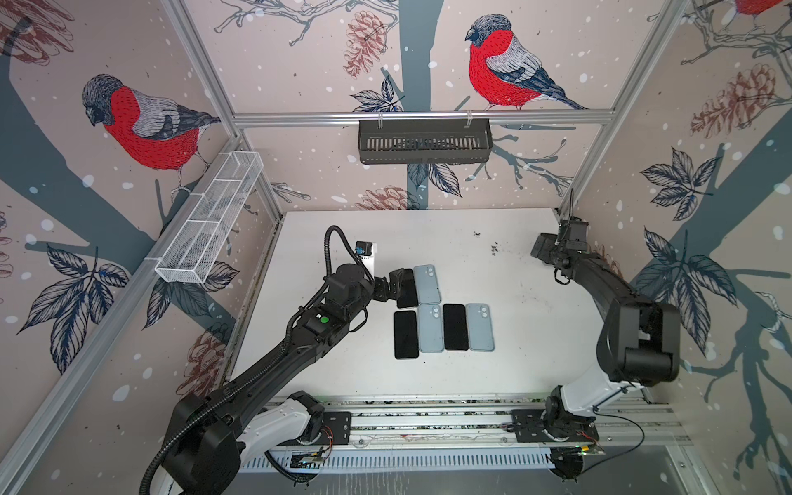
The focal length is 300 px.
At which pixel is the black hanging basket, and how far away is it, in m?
(397, 141), 1.102 m
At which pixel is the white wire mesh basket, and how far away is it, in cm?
(188, 258), 71.2 cm
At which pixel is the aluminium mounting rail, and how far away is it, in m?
(423, 423), 0.764 m
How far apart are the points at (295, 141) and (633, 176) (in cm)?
108.3
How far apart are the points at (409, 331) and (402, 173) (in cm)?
59.6
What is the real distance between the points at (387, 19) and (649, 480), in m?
1.280
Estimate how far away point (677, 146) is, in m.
0.737
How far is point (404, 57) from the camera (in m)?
0.866
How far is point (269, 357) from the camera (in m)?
0.492
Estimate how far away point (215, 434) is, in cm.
38.7
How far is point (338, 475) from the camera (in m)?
0.686
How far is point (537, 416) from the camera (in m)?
0.755
